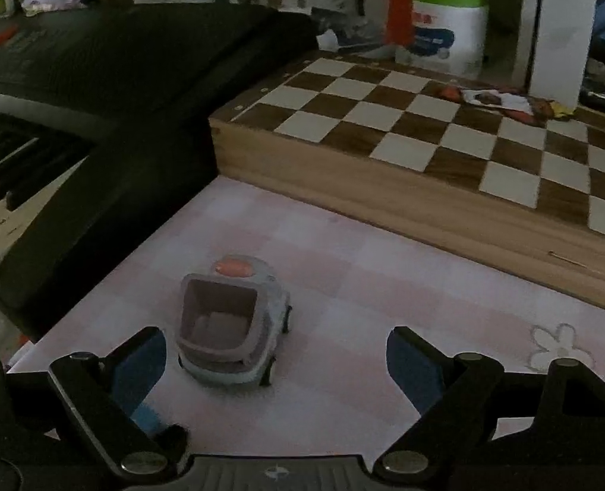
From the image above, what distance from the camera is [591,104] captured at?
0.287 metres

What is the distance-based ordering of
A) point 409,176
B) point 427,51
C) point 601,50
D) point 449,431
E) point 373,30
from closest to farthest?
1. point 449,431
2. point 409,176
3. point 601,50
4. point 427,51
5. point 373,30

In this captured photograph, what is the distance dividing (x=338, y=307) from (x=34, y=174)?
0.256 m

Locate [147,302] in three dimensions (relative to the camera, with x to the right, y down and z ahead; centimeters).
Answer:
(-8.3, 3.1, 22.9)

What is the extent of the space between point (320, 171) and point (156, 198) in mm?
107

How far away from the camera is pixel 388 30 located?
336mm

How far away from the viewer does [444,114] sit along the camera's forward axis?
267 millimetres

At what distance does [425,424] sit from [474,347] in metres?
0.148

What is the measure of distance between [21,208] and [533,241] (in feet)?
1.076

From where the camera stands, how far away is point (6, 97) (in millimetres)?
369

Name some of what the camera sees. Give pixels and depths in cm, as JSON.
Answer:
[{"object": "black keyboard", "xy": [53, 101], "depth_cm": 33.6}, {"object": "small grey toy car", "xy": [234, 330], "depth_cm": 17.8}, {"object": "wooden chessboard box", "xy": [457, 155], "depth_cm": 23.5}]

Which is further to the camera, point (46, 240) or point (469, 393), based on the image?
point (46, 240)

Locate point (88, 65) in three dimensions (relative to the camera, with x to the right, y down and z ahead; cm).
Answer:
(-20.7, -17.6, 37.1)

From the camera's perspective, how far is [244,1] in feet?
1.704

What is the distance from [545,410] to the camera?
0.217ft

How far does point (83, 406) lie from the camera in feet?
0.220

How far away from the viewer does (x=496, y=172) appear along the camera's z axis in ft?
0.730

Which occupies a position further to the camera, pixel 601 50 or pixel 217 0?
pixel 217 0
